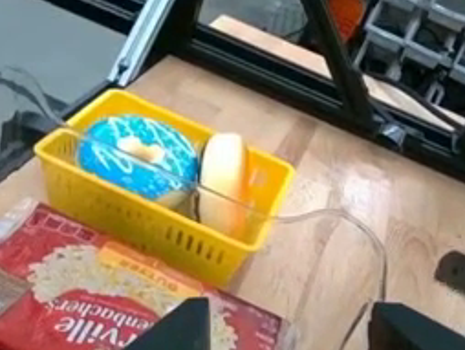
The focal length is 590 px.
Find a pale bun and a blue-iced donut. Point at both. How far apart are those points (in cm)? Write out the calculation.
Pale bun: pixel (220, 213), depth ~ 36.7 cm
Blue-iced donut: pixel (136, 151), depth ~ 38.4 cm
Difference in the image plane ~ 6.8 cm
Depth difference = 38.4 - 36.7 = 1.7 cm
Distance = sqrt(difference in the image plane**2 + depth difference**2) = sqrt(6.8**2 + 1.7**2) = 7.0 cm
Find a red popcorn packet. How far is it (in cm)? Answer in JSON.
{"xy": [63, 295], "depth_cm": 29.3}
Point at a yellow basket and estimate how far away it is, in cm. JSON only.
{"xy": [173, 237], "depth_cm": 36.4}
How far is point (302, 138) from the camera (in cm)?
59.6
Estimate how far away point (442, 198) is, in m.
0.587
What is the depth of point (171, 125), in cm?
41.6
